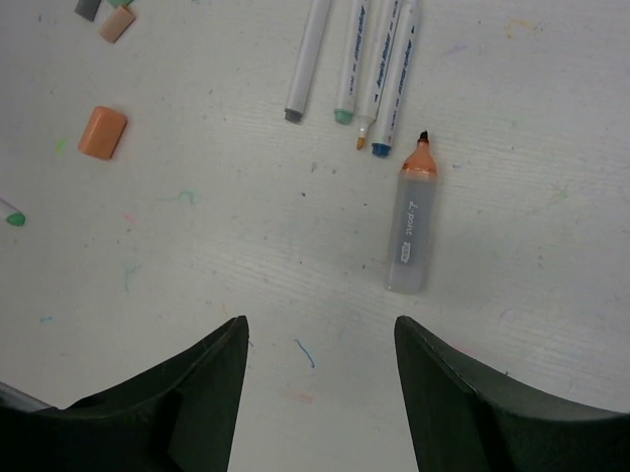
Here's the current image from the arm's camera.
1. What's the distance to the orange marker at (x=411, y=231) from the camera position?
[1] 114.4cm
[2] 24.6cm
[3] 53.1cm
2
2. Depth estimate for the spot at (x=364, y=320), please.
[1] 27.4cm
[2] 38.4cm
1
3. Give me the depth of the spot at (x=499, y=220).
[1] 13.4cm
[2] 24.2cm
2
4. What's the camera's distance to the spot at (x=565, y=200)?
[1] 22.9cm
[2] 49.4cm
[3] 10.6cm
1
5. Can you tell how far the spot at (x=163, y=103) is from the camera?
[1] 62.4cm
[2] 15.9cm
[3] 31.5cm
3
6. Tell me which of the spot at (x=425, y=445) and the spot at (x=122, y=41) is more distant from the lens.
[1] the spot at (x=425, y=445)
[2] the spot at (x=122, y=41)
2
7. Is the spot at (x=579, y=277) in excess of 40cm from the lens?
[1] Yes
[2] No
2
